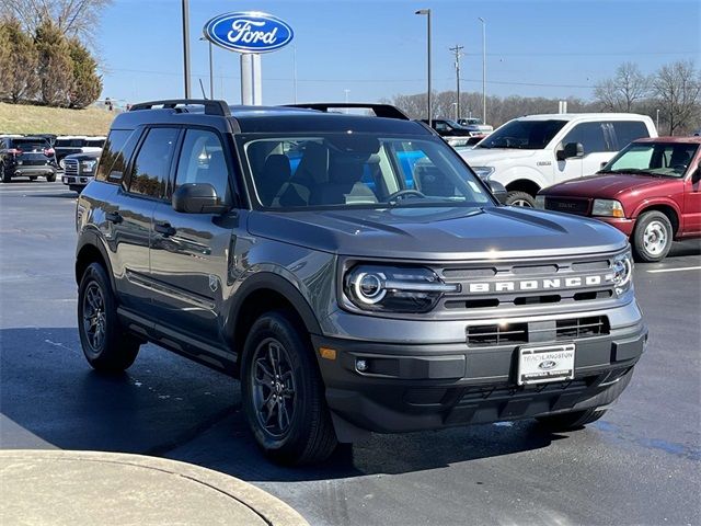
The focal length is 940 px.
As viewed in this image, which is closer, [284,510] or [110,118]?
[284,510]

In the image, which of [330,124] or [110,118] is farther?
[110,118]

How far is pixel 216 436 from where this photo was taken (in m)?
5.56

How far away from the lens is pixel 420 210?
213 inches

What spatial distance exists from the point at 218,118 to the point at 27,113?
6741 cm

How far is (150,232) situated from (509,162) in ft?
31.4

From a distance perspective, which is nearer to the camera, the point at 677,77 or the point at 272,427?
the point at 272,427

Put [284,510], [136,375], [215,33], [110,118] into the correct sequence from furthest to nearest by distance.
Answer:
1. [110,118]
2. [215,33]
3. [136,375]
4. [284,510]

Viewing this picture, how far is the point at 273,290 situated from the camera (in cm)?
494

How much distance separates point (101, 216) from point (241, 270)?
2301 mm

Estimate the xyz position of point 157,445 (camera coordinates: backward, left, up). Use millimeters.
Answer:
(-5387, 1109, -1046)

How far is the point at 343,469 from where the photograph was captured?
4.94 meters

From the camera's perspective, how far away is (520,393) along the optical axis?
14.8ft

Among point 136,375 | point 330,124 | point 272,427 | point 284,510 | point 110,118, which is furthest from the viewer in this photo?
point 110,118

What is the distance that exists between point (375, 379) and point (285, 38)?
17548 mm

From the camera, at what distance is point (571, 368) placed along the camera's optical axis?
4.54 meters

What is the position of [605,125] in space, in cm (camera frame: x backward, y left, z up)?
(-1574, -427, 230)

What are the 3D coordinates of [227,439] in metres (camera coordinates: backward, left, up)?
(-5.49, 0.72, -1.03)

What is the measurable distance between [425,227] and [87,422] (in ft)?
8.45

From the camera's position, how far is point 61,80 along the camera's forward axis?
72.6 metres

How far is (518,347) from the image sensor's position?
4.39 metres

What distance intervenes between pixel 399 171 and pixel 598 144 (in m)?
10.6

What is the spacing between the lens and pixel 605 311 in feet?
15.5
